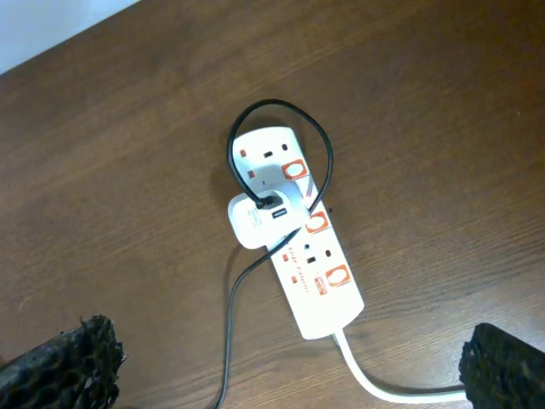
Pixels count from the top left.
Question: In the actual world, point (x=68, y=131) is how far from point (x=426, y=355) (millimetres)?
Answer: 449 millimetres or so.

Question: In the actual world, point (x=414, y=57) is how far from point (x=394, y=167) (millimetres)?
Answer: 112 millimetres or so.

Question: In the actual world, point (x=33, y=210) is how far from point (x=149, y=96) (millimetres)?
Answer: 186 millimetres or so.

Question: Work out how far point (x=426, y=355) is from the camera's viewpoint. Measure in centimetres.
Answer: Somewhere near 35.2 centimetres.

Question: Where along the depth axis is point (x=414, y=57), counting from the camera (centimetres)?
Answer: Point (x=414, y=57) sits about 35.9 centimetres away.

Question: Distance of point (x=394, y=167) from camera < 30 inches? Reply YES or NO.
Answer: YES

